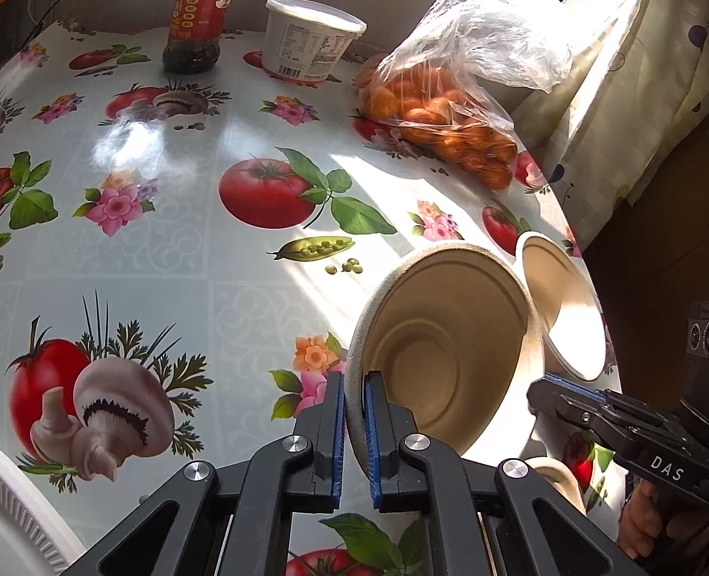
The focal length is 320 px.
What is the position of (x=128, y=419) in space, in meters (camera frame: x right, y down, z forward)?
(-0.105, 0.060, 0.110)

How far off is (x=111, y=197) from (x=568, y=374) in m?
0.328

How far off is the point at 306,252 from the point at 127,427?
14.4 cm

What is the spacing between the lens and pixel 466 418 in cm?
16.9

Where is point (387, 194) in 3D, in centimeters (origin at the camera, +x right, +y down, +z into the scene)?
(2.8, -7.9, 25.6)

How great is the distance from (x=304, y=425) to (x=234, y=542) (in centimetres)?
4.5

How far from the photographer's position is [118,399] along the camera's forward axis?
0.366ft

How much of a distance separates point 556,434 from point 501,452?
0.121 m

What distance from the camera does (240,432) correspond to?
0.429ft

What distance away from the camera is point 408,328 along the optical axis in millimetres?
169

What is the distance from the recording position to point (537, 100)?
52.0 cm

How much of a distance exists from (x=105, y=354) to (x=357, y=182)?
0.708 ft

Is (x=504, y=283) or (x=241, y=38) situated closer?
(x=504, y=283)

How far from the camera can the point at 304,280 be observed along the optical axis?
0.185 m

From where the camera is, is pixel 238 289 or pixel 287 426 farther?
pixel 238 289

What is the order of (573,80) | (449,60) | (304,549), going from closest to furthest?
1. (304,549)
2. (449,60)
3. (573,80)

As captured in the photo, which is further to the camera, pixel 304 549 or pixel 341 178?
pixel 341 178

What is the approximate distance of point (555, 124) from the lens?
1.703 feet

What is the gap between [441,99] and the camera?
0.297 m

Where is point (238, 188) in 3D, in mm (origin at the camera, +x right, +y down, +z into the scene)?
(-78, -68, 197)

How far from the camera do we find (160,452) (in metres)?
0.110

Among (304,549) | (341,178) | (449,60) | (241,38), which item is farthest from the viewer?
(241,38)

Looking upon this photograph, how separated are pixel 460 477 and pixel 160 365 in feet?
0.448
